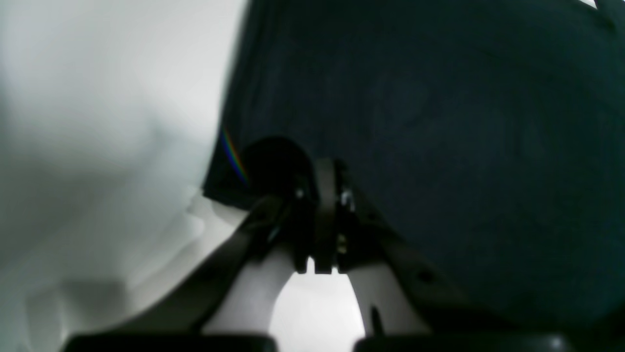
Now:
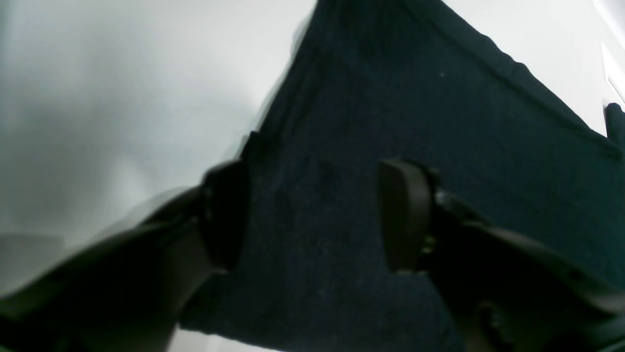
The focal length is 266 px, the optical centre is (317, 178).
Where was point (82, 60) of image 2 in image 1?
out of view
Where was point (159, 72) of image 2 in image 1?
out of view
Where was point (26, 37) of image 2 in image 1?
out of view
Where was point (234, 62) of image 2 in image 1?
out of view
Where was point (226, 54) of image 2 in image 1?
out of view
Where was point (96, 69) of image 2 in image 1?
out of view
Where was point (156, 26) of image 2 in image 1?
out of view
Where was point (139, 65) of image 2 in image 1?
out of view
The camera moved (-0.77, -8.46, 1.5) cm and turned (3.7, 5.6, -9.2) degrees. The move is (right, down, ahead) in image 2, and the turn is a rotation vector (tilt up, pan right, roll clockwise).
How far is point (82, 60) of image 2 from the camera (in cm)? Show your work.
Same point in image 1: out of view, so can't triangulate
Depth by eye ≈ 15.0 cm
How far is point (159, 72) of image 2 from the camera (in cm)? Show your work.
Same point in image 1: out of view, so can't triangulate
Depth by eye ≈ 16.6 cm
